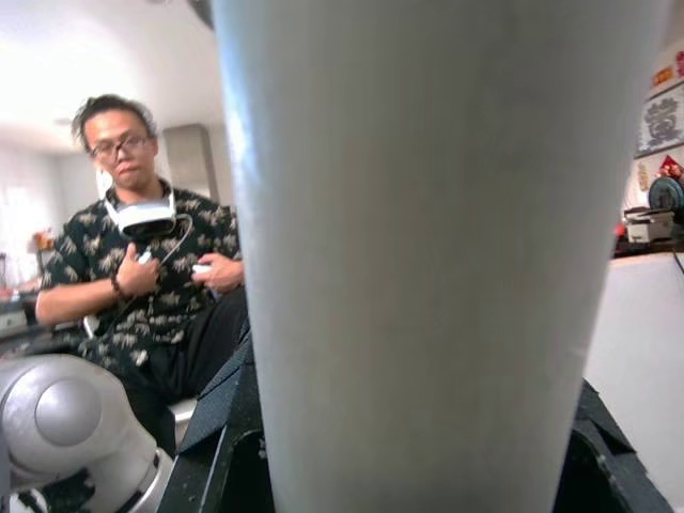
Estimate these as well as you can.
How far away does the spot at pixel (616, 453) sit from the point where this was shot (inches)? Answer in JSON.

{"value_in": 2.5}

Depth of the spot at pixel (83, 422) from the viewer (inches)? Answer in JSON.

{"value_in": 10.2}

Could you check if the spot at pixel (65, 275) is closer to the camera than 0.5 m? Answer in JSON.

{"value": false}

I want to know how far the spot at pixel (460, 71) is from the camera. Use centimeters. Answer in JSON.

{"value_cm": 4.0}

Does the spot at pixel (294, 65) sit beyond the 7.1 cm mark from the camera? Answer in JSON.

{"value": false}

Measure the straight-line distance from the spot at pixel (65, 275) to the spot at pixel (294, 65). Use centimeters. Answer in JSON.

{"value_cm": 126.5}

